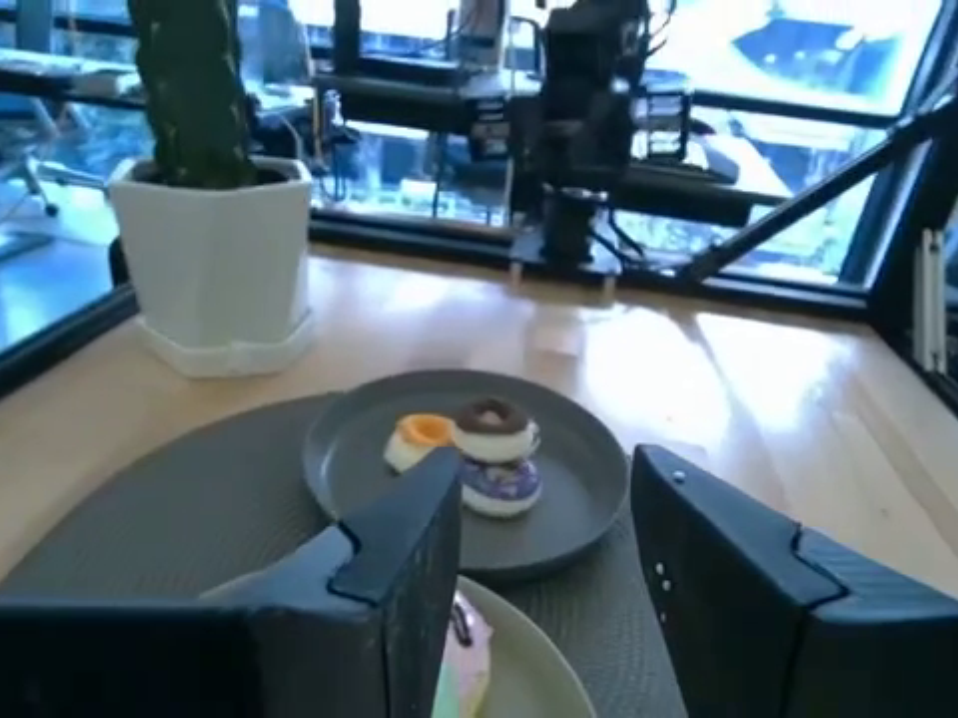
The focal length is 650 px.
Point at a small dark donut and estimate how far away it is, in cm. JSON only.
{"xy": [489, 417], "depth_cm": 38.7}
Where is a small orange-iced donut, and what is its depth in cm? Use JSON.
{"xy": [422, 431], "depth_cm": 40.3}
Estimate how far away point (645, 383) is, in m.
0.541
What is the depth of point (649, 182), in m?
1.000
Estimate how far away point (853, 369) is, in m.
0.616
